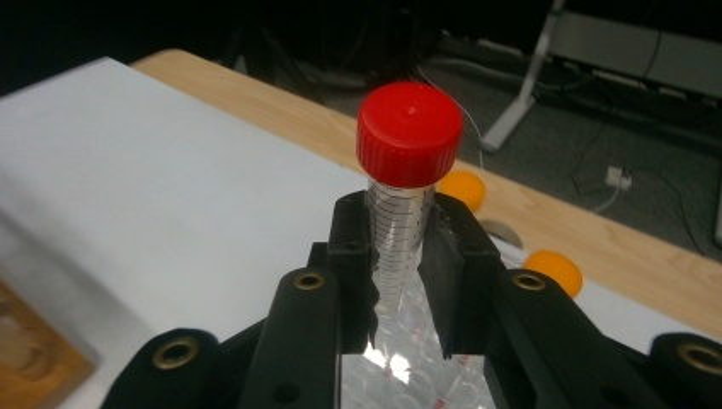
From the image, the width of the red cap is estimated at 0.7 inches.
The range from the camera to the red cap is 2.6 inches.
